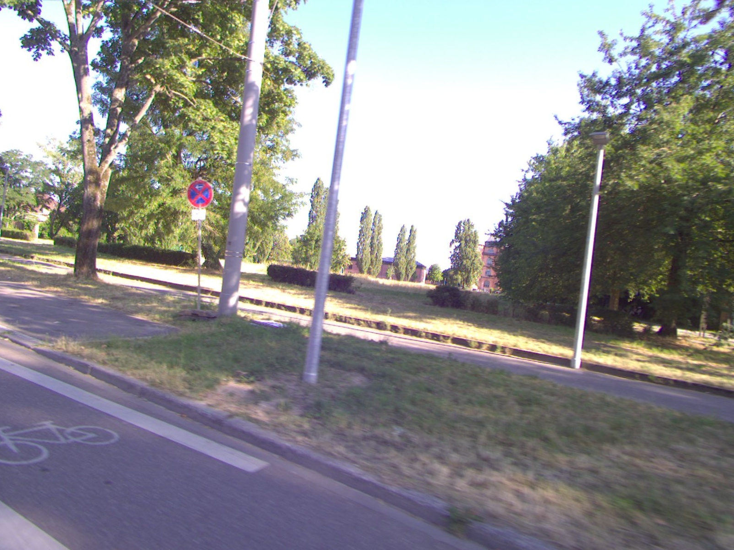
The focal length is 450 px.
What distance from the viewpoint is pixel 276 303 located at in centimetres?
1430

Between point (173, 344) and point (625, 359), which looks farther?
point (625, 359)

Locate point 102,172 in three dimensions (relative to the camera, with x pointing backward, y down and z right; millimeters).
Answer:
(-14538, -3195, -8545)

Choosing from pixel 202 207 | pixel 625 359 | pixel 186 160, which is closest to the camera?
pixel 202 207

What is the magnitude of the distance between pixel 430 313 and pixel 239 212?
7707 millimetres

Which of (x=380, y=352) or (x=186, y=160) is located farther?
(x=186, y=160)

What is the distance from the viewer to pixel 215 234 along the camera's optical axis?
2441cm

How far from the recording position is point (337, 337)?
932cm

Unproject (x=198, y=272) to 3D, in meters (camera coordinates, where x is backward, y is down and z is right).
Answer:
(-23.54, -0.13, -8.86)

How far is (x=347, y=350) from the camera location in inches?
309

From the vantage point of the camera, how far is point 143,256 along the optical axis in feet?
96.9

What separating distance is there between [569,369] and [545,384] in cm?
249

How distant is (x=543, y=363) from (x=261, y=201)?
22.3 meters

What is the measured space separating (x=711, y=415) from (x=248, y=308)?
11085 mm

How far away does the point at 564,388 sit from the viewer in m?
7.04

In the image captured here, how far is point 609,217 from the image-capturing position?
1488 cm

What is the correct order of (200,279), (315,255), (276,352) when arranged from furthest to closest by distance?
1. (315,255)
2. (200,279)
3. (276,352)

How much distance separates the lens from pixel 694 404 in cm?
745

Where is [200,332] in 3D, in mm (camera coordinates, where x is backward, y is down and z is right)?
(-8323, 1033, -3101)

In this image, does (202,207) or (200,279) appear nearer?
(202,207)

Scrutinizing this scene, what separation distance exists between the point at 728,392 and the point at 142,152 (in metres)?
25.6

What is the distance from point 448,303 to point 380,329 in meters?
7.17

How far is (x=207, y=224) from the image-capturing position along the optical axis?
78.2ft
